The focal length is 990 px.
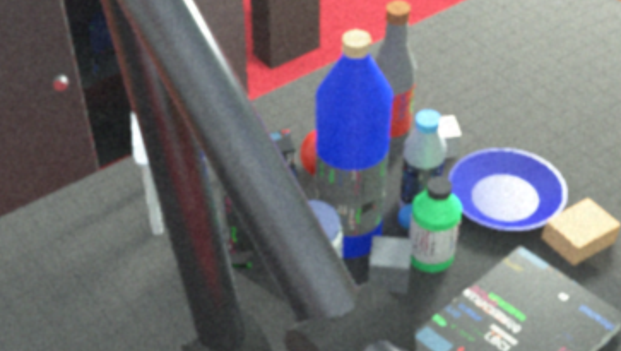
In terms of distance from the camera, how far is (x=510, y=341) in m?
1.158

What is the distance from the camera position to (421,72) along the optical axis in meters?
1.569

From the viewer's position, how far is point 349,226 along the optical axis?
124.9 centimetres

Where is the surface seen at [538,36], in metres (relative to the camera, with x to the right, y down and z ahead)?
(0.362, -0.219, 1.634)

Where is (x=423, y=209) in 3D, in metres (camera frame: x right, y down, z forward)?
(0.137, 0.042, 1.216)

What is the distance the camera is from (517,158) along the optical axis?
1400 mm

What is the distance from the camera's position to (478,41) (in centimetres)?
162.6

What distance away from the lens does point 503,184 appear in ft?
4.536

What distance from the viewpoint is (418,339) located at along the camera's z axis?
45.64 inches

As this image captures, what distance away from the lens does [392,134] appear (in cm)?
139.6

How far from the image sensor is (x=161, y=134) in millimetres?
877

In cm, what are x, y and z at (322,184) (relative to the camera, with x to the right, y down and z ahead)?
(1.4, 1.1, 122.3)
